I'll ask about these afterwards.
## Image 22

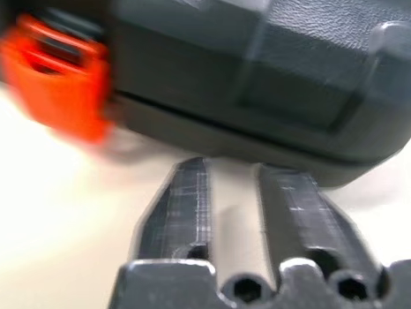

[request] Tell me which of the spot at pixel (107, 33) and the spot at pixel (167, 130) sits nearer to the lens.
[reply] The spot at pixel (107, 33), it seems.
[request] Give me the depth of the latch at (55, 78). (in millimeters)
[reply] Close to 92 millimeters.
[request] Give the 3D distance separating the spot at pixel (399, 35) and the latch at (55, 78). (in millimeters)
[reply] My estimate is 88 millimeters.
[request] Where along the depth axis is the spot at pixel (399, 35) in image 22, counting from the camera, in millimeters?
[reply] Depth: 84 millimeters.
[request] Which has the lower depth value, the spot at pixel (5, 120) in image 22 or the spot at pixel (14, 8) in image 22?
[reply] The spot at pixel (14, 8) in image 22, it seems.
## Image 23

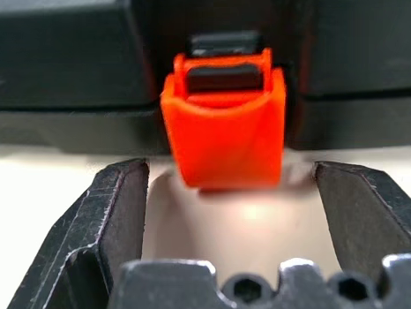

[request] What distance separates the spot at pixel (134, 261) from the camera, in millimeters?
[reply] Roughly 80 millimeters.
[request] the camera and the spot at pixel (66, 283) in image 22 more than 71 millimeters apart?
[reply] Yes
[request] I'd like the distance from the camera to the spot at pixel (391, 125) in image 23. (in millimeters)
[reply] The camera is 89 millimeters from the spot at pixel (391, 125) in image 23.
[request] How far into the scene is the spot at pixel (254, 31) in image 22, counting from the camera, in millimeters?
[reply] 82 millimeters.
